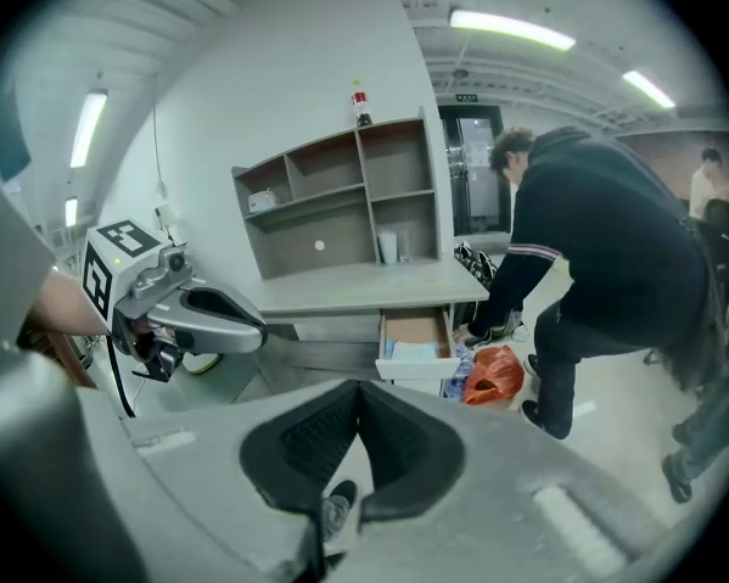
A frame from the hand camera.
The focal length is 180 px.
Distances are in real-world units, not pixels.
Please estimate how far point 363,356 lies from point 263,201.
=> approx. 910 mm
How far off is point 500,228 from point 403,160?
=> approx. 3369 mm
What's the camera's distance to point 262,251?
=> approx. 903 mm
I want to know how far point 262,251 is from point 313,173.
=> approx. 483 mm
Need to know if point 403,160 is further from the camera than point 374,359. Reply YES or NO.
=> NO
